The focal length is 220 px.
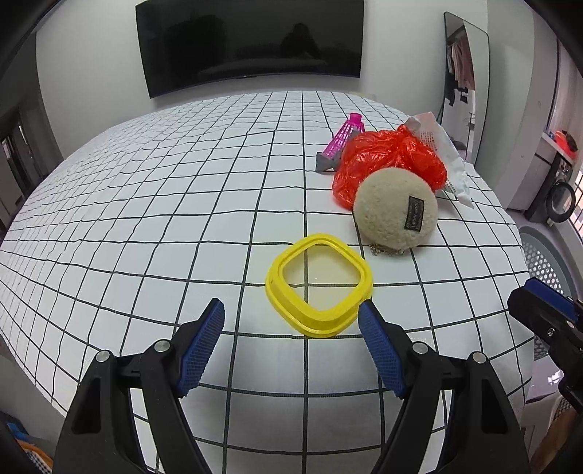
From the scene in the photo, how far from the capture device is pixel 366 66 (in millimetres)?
1022

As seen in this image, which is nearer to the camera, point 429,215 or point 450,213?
point 429,215

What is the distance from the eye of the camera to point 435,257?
17.3cm

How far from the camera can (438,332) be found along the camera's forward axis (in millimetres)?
129

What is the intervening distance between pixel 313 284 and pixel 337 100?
559mm

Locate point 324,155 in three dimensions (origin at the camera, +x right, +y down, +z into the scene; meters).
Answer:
(0.037, -0.102, 0.243)

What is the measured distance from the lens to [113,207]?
23.4 cm

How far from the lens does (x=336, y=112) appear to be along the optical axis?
0.43m

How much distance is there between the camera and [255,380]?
11.7cm

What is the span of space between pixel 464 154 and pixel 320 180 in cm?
345.1

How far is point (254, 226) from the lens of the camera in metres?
0.20

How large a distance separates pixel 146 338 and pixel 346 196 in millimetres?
209

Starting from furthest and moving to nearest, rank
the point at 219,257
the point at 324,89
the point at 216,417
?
the point at 324,89 → the point at 219,257 → the point at 216,417

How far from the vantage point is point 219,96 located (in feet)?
3.93

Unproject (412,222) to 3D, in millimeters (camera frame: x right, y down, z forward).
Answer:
(88, -16, 147)

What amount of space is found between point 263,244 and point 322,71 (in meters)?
1.37

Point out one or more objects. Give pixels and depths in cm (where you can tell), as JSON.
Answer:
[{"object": "checked bench", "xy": [145, 219], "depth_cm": 21.3}, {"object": "yellow ring", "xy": [320, 284]}, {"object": "wall television", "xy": [252, 40]}]

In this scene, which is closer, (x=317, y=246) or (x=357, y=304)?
(x=357, y=304)
